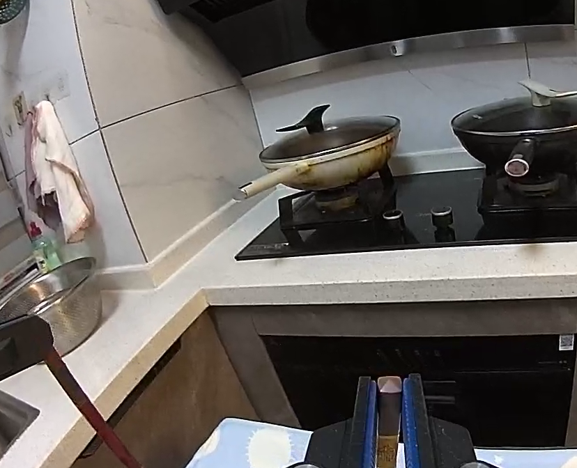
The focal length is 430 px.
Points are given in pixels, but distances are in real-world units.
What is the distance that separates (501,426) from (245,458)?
1.723 ft

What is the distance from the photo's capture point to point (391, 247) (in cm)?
74.5

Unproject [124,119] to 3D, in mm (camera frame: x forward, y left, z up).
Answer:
(857, 358, 246)

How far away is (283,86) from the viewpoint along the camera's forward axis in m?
1.220

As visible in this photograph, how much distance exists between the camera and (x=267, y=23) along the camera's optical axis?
1011 mm

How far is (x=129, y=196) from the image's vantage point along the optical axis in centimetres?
86.7

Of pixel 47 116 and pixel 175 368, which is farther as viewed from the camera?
pixel 47 116

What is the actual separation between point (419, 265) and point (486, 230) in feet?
0.501

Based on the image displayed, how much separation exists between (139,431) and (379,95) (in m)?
0.973

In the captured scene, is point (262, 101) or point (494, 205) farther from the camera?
point (262, 101)

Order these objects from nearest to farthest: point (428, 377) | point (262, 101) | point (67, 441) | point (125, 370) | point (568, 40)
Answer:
point (67, 441) → point (125, 370) → point (428, 377) → point (568, 40) → point (262, 101)

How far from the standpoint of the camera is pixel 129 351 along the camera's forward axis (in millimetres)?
688

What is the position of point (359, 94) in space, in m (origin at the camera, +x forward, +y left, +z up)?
(1.135, -0.181, 0.386)

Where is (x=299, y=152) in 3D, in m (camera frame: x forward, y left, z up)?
(0.874, -0.018, 0.166)

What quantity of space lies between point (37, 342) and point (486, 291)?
22.96 inches

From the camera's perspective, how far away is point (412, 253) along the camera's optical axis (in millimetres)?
707

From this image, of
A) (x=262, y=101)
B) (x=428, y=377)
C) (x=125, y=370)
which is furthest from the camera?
(x=262, y=101)

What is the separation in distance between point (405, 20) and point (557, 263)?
678 mm

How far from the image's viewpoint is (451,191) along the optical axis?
908 mm

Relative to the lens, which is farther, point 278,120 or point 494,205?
point 278,120

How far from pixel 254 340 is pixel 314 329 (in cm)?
15.3

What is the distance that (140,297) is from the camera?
88.8 cm

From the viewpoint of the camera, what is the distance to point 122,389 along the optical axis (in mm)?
632
